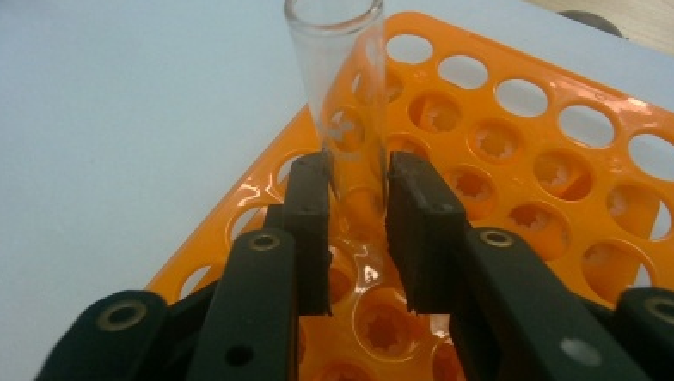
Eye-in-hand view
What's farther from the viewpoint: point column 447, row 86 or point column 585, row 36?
point column 585, row 36

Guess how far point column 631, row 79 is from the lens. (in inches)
7.7 in

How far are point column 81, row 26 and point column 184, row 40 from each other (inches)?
2.7 in

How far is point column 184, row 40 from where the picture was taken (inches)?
8.6 in

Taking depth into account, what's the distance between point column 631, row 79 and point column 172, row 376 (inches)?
9.5 in

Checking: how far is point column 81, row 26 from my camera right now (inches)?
8.9 in

